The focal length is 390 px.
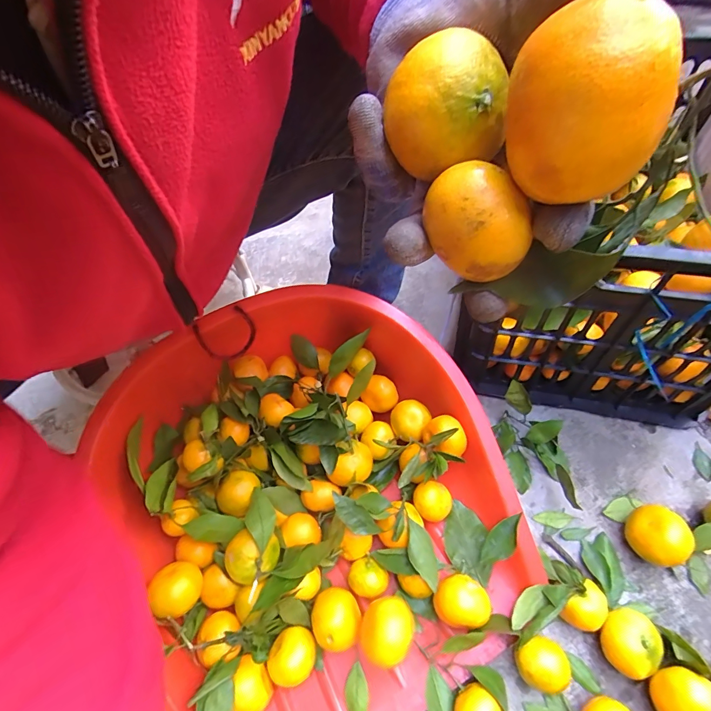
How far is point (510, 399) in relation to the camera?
0.547 metres

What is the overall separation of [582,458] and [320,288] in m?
0.434

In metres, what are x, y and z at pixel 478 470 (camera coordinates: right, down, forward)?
(0.153, 0.143, 0.488)

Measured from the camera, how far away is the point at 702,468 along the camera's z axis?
54.1 cm

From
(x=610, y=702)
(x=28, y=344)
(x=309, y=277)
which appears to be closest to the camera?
(x=28, y=344)

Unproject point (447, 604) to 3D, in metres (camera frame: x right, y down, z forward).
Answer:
(0.099, 0.269, 0.424)

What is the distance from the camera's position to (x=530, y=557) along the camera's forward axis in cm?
44.6

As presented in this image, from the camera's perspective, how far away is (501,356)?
544mm

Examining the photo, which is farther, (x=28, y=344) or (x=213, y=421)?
(x=213, y=421)

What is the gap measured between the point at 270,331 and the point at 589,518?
51.5cm

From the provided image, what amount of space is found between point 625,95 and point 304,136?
0.309 m

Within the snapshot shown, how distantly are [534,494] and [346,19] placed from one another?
1.806 ft

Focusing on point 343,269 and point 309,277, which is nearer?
point 343,269

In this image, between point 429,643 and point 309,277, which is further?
point 309,277

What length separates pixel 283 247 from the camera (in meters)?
0.879

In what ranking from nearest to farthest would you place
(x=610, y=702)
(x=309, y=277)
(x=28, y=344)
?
(x=28, y=344) < (x=610, y=702) < (x=309, y=277)

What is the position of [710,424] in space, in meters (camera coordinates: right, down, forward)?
(0.514, 0.101, 0.569)

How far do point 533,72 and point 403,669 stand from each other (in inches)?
20.95

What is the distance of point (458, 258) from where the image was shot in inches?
6.35

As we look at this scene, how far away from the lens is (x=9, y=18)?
139 millimetres

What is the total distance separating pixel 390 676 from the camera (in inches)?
16.93

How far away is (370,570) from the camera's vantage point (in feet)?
1.499

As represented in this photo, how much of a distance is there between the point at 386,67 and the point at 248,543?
44.9 centimetres
